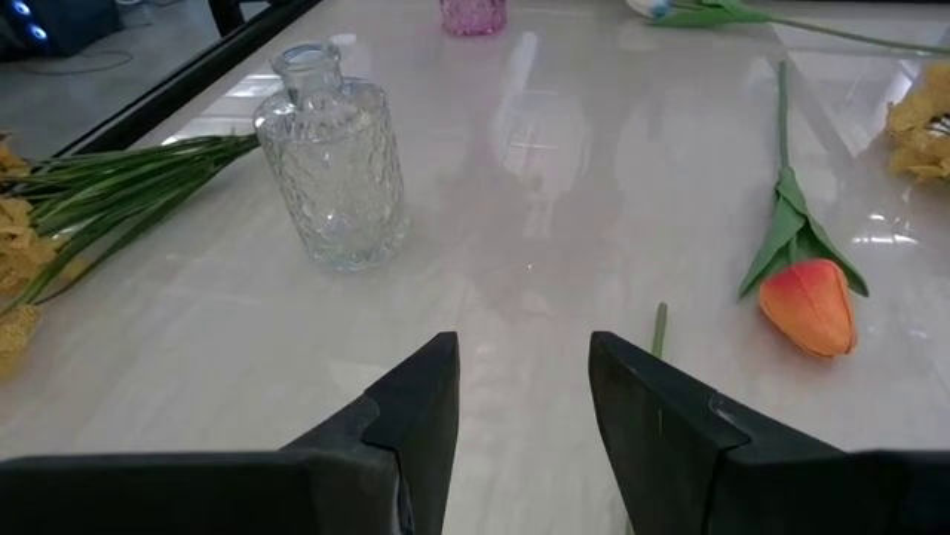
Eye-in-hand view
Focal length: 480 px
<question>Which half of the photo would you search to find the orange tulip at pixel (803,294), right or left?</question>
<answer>right</answer>
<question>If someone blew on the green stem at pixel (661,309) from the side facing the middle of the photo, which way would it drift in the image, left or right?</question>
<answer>right</answer>
